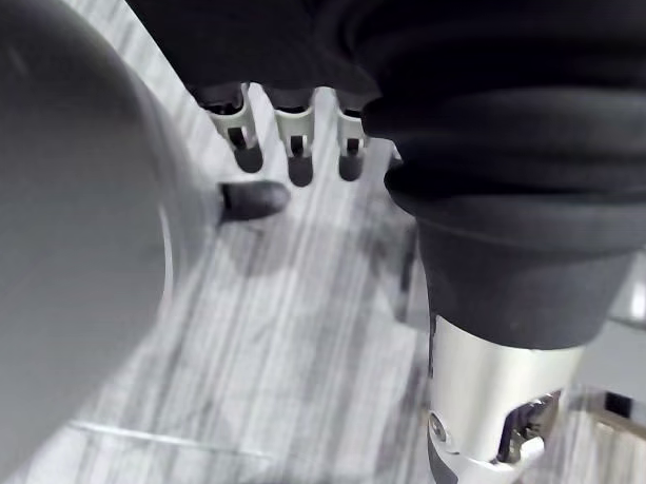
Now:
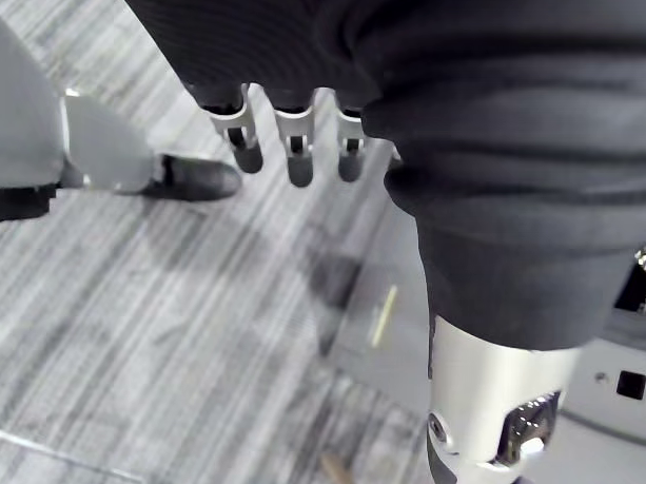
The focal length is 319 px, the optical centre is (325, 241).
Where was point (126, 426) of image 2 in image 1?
[249, 414]
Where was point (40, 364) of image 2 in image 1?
[171, 376]
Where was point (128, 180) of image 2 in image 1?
[204, 214]
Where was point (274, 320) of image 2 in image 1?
[347, 301]
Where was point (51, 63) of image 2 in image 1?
hidden
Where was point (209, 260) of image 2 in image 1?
[278, 262]
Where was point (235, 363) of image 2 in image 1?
[323, 346]
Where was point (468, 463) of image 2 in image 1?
on the gripper
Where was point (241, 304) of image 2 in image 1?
[315, 293]
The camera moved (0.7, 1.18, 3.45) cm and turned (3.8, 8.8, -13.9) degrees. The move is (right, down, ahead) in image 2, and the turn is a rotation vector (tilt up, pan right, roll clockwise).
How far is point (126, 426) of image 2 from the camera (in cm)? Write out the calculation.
In image 1: (249, 414)
Lens distortion: small
With the camera's turn undone = (249, 414) rotated by (-3.8, -8.8, 13.9) degrees = (144, 422)
Shift in x = 144 - 126 = 18 px
Pixels from centre = 144 - 325 = -181 px
Depth = (focal length · move right - pixels from centre · move ahead) / shift = (319 · 0.7 - (-181) · 3.45) / 18 = (223.3 - (-624.45)) / 18 = 847.75 / 18 = 47.1 cm
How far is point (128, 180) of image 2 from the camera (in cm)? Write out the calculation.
In image 1: (204, 214)
Lens distortion: small
With the camera's turn undone = (204, 214) rotated by (-3.8, -8.8, 13.9) degrees = (154, 198)
Shift in x = 154 - 128 = 26 px
Pixels from centre = 154 - 325 = -171 px
Depth = (focal length · move right - pixels from centre · move ahead) / shift = (319 · 0.7 - (-171) · 3.45) / 26 = (223.3 - (-589.95)) / 26 = 813.25 / 26 = 31.3 cm
